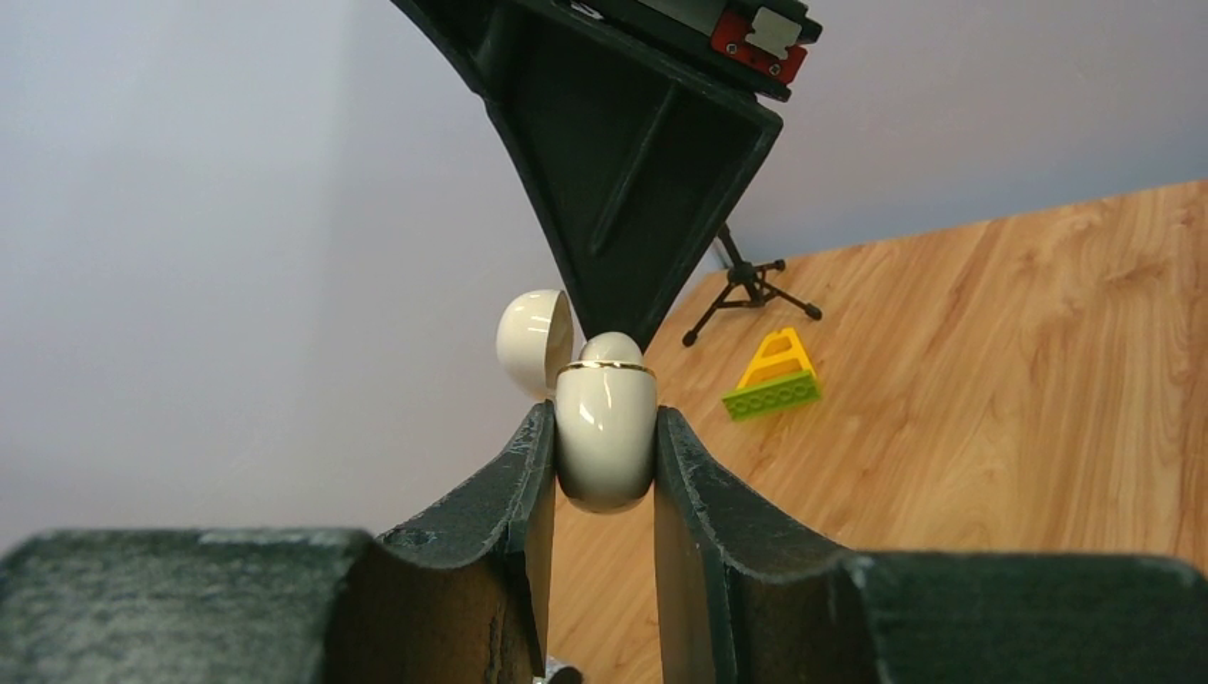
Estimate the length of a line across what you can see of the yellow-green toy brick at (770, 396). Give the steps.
Physical size: about 9.5 cm
Opposite edges: (727, 407), (818, 384)
Apparent size = sqrt((818 - 727)^2 + (407 - 384)^2) = 94 px
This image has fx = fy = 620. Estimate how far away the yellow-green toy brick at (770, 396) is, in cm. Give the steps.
Depth = focal length * physical size / apparent size = 620 * 9.5 / 94 = 62.7 cm
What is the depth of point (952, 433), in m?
0.486
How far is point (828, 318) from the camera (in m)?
0.727
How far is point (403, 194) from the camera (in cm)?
72.2
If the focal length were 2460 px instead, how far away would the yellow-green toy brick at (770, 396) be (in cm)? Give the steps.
Depth = focal length * physical size / apparent size = 2460 * 9.5 / 94 = 248.6 cm
